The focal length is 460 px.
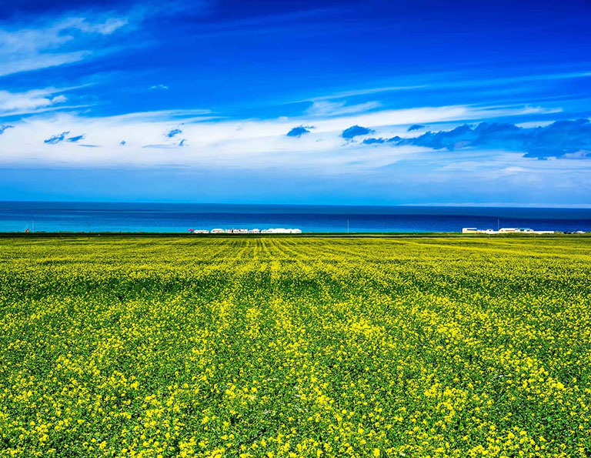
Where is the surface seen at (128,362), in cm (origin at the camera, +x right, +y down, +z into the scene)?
(-591, 472, 1645)

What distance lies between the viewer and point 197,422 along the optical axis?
11.7 metres

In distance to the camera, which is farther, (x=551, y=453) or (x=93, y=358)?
(x=93, y=358)

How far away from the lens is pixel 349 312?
24.7m

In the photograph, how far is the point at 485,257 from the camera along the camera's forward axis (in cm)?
5756

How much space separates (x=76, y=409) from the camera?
40.4ft

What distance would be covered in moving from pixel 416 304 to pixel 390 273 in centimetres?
1355

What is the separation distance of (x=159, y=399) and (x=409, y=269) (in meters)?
34.5

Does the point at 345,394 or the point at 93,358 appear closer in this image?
the point at 345,394

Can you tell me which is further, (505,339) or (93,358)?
(505,339)

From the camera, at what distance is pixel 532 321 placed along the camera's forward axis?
75.9 ft

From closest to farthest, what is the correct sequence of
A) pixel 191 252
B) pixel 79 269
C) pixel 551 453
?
1. pixel 551 453
2. pixel 79 269
3. pixel 191 252

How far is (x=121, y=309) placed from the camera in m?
25.8

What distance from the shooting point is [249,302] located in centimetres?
2761

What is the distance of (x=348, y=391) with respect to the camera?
13.8 metres

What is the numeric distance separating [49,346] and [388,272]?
29.8 meters

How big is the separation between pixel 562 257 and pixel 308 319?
4720cm

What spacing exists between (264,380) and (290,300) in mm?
14129

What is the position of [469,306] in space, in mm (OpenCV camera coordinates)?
(9957, 4460, 26609)

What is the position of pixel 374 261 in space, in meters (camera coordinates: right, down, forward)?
(8.95, 3.67, 52.59)

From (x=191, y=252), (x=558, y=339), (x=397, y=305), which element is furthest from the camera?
(x=191, y=252)

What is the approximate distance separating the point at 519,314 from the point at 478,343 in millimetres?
7526

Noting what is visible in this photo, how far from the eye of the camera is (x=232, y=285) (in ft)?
113
